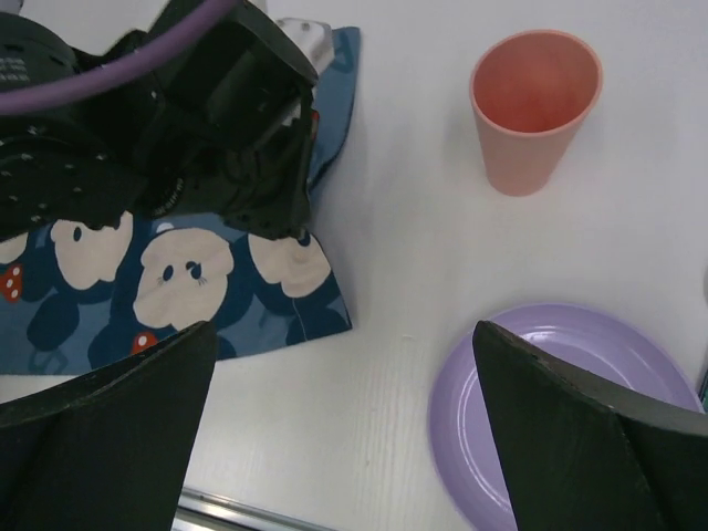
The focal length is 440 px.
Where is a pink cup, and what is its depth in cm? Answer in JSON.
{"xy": [537, 83], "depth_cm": 34.7}
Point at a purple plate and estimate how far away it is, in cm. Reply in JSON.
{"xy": [581, 336], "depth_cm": 36.2}
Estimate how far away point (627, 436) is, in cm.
6.8
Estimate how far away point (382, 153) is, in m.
0.461
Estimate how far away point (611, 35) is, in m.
0.431
